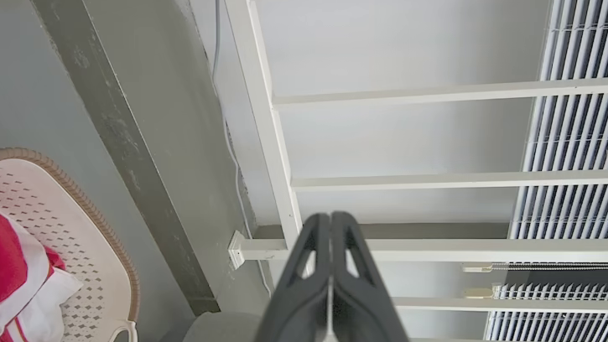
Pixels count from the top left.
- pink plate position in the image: pink plate not visible
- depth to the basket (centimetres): 51.4
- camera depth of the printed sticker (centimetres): printed sticker not found
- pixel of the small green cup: not in frame
